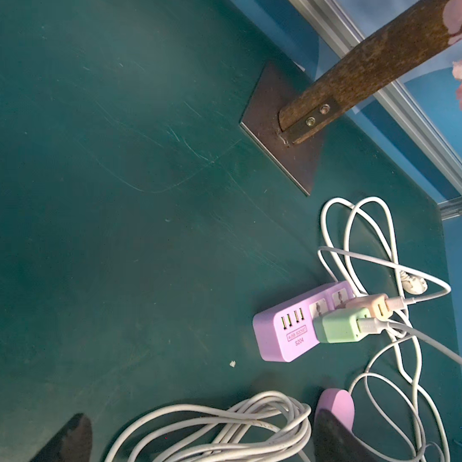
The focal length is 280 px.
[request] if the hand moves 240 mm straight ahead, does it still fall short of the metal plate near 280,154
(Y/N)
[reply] Y.
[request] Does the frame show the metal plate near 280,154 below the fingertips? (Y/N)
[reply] N.
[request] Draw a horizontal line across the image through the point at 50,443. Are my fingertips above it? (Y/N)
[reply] Y.
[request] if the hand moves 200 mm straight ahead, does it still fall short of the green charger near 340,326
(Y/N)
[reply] N.
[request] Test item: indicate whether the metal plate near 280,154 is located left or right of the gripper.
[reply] right
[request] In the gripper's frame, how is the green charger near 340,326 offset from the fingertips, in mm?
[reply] right by 140, then down by 102, then forward by 164
